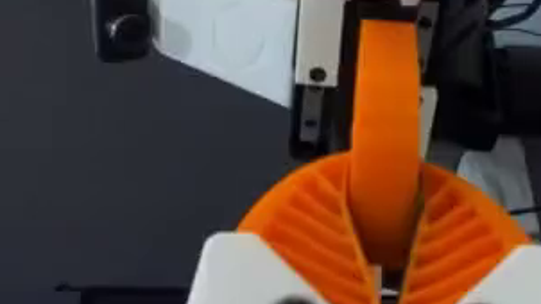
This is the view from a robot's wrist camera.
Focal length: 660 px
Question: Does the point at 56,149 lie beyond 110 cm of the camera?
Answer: Yes

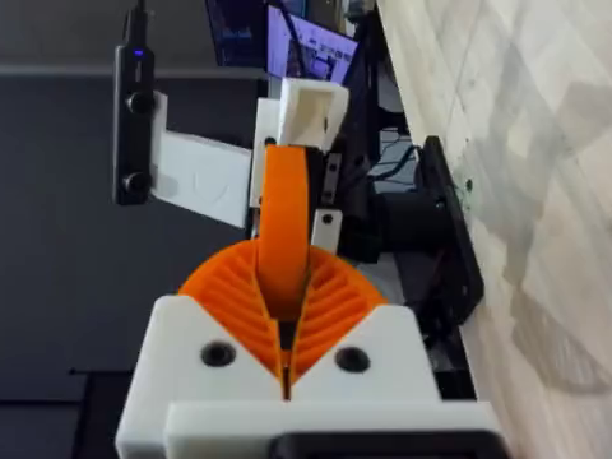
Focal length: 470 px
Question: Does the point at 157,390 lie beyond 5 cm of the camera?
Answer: Yes

